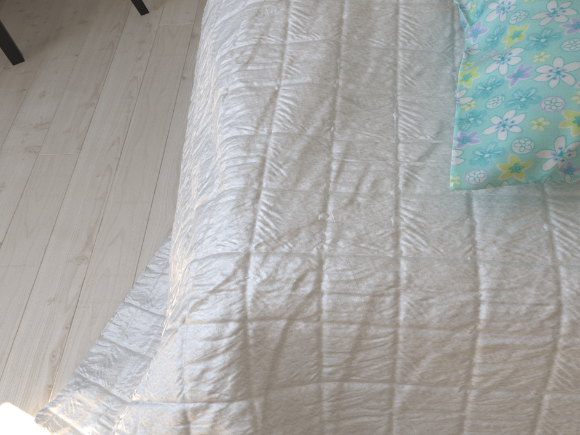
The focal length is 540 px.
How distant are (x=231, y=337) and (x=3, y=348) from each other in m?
0.76

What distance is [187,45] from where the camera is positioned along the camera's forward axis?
157cm

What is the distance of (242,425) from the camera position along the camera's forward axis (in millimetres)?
601

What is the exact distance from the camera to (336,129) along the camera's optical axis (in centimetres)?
69

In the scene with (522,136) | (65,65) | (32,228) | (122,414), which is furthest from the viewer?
(65,65)

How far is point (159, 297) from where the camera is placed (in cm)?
113

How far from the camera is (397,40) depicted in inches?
29.6

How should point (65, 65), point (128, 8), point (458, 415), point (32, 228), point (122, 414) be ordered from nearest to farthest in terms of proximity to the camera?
1. point (458, 415)
2. point (122, 414)
3. point (32, 228)
4. point (65, 65)
5. point (128, 8)

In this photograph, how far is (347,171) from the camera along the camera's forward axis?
653mm

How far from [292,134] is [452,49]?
0.90ft

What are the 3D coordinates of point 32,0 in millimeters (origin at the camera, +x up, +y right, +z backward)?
(727, -863, -1771)

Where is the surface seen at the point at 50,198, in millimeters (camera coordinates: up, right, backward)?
(48, -579, -1323)

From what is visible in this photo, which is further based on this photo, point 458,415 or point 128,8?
point 128,8

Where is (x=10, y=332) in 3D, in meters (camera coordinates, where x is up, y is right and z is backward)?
(-0.23, -0.58, -1.15)

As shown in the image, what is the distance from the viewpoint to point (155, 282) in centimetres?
116

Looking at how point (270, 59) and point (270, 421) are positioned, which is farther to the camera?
point (270, 59)

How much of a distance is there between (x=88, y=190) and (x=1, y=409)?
1.64ft

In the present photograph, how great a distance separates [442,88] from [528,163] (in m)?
0.21

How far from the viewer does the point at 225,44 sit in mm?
803

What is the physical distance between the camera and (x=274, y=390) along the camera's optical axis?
0.62m

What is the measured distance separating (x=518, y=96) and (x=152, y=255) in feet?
2.86

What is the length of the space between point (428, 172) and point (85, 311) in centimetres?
82

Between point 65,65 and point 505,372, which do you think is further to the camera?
point 65,65
